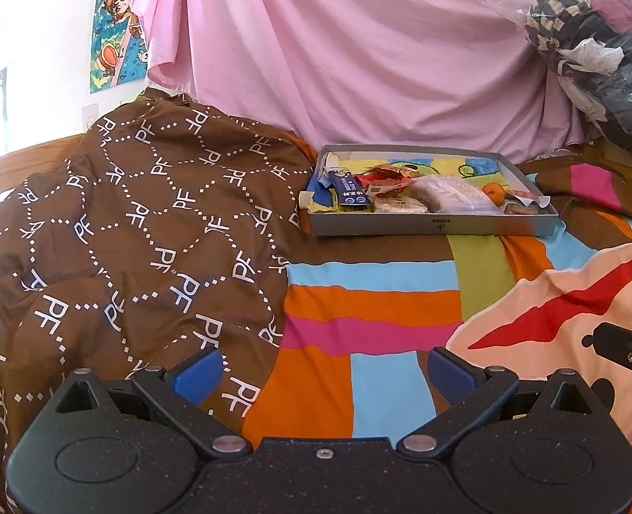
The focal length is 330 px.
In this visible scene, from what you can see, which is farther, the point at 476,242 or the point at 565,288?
the point at 476,242

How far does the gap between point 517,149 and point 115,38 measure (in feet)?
3.265

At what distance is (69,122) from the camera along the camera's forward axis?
66.9cm

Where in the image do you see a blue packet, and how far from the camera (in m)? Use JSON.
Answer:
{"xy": [350, 192], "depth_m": 0.446}

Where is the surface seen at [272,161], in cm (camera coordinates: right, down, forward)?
(-6.5, -14.2, 46.9)

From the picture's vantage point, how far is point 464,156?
0.566 metres

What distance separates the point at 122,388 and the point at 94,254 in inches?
10.65

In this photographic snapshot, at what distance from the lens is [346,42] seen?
53.4 cm

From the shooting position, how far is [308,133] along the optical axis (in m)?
0.581

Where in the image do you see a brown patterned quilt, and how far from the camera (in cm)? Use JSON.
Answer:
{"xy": [126, 233], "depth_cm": 32.4}

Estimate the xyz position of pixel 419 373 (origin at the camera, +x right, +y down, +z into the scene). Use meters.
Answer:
(0.088, 0.099, 0.256)

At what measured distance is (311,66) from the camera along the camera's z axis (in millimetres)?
553

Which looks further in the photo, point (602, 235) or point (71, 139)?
point (71, 139)

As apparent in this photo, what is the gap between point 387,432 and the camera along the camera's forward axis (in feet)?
0.645

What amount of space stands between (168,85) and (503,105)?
73.4 cm

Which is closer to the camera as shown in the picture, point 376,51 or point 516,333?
point 516,333

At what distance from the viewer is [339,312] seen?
1.043 feet

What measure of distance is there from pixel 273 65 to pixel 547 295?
57.9cm

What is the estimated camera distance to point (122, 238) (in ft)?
1.042
